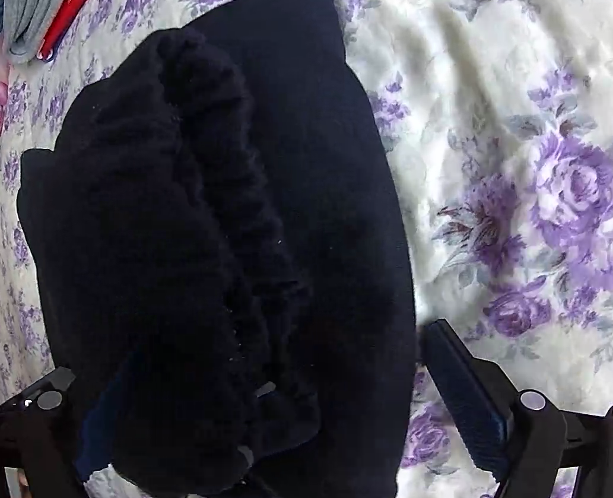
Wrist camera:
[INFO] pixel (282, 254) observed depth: 4.1 inches
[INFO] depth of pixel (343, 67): 4.0 inches
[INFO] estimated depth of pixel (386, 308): 3.8 inches
